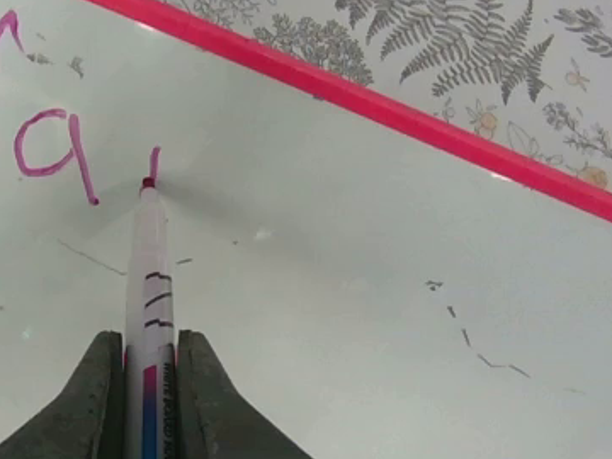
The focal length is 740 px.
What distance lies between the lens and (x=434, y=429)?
232 mm

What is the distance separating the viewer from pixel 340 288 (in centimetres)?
20.8

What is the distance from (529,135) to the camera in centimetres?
48.3

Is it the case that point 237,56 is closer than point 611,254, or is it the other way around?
point 237,56

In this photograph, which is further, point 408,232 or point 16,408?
point 16,408

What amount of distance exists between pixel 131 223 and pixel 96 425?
114mm

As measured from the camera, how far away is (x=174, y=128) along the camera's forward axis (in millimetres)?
185

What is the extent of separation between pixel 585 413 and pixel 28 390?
0.553 feet

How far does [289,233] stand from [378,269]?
0.084 ft

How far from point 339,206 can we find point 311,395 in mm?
64

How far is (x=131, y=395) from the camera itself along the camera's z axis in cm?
10.8

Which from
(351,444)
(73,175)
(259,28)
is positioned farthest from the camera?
(259,28)

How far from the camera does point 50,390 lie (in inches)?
8.91

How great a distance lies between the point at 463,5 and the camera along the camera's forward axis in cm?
49.2

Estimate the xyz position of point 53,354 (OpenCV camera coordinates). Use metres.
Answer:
(-0.079, 0.039, 0.220)

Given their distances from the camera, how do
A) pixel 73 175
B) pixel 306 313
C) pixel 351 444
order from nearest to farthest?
pixel 73 175 < pixel 306 313 < pixel 351 444

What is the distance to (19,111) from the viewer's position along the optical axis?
0.600 feet

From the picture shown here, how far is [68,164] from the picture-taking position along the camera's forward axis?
0.623 feet

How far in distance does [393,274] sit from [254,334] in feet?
0.141

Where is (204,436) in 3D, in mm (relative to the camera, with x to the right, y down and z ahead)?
(-12, 25, 88)

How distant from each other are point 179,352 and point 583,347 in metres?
0.132

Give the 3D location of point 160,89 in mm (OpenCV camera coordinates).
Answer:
(-36, -35, 181)

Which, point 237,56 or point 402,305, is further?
point 402,305
